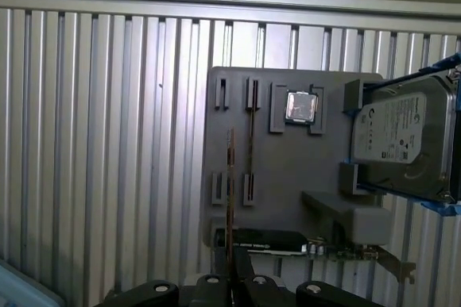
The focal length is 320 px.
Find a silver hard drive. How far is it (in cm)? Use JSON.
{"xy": [403, 125], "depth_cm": 27.5}
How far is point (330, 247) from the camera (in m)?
0.314
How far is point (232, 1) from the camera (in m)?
0.367
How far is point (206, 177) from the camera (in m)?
0.372
